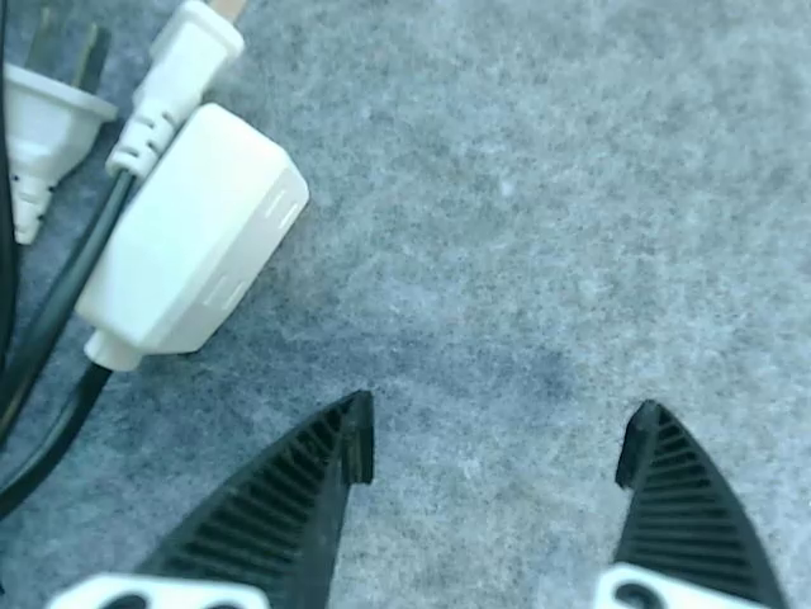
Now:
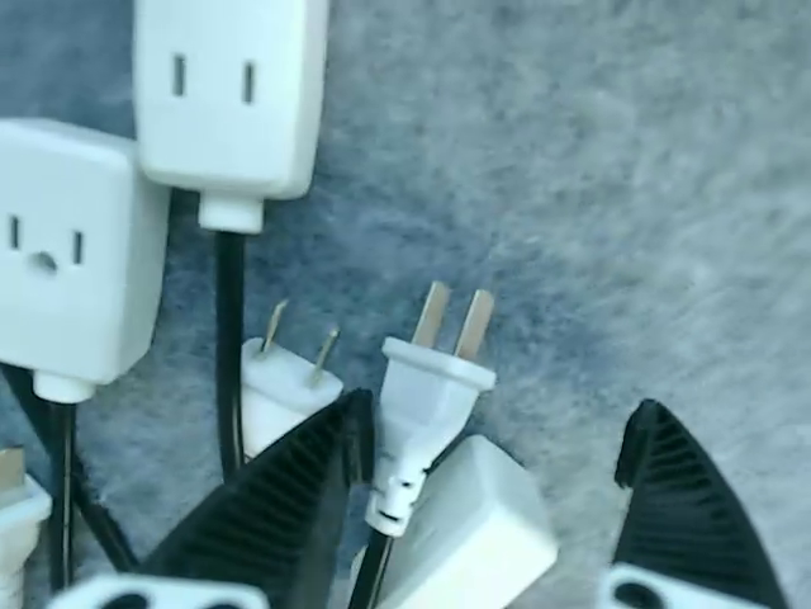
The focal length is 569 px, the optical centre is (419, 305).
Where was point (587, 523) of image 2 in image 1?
[376, 244]
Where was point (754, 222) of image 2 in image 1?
out of view
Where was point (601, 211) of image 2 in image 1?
out of view
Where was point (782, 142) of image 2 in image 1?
out of view
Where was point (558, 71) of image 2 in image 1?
out of view
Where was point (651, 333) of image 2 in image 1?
[408, 44]
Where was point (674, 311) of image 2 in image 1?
[425, 23]
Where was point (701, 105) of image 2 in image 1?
out of view
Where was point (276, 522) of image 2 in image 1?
on the gripper
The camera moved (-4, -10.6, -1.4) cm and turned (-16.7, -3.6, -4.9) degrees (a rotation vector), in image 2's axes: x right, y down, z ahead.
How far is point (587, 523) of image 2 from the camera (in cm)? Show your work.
In image 1: (376, 244)
Lens distortion: small
Corrected for the turn = (376, 244) rotated by (16.7, 3.6, 4.9) degrees = (423, 64)
Shift in y = 64 - 523 = -459 px
Pixels from centre = 64 - 305 = -241 px
Depth = (focal length * move down - pixels from centre * move ahead) / shift = (569 * (-10.6) - (-241) * (-1.4)) / (-459) = (-6031.4 - 337.4) / (-459) = -6368.8 / (-459) = 13.9 cm
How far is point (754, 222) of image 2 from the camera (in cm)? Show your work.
In image 1: out of view, so can't triangulate
Depth ≈ 12.3 cm
